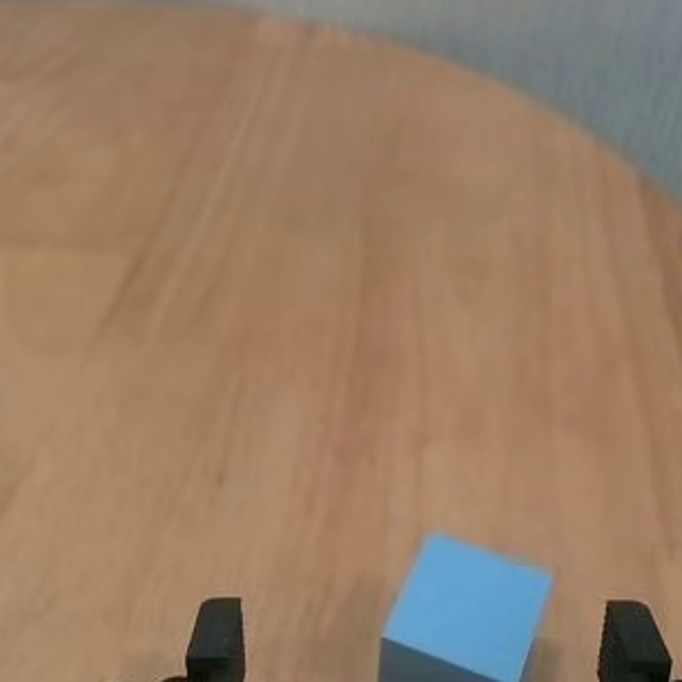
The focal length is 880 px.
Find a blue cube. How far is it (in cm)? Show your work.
Pixel: (458, 642)
Endpoints: (391, 616), (527, 661)
Size in the image = √((527 - 391)² + (661 - 616)²) = 143 px
True size ≈ 2.9 cm
Depth = focal length · true size / size in the image = 880 · 2.9 / 143 = 17.8 cm
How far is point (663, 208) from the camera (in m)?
0.359
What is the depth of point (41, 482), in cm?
24.8
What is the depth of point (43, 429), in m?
0.262
